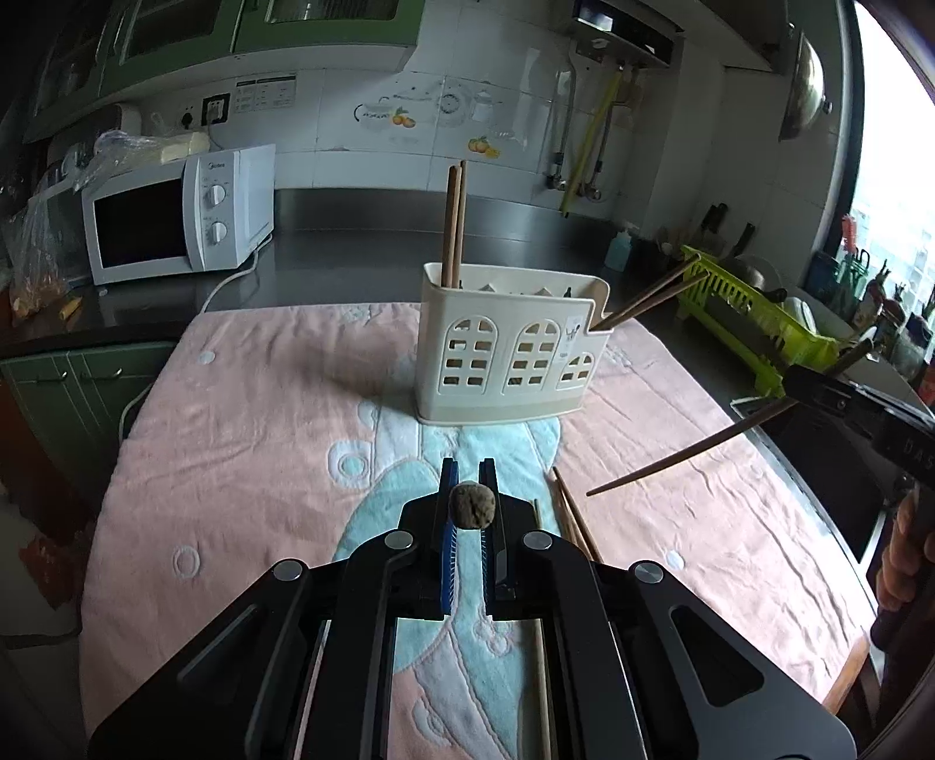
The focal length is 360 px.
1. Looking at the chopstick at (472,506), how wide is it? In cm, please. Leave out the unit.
1.3
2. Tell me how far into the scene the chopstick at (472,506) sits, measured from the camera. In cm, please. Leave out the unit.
9.2
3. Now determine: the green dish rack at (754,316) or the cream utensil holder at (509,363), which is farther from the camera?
green dish rack
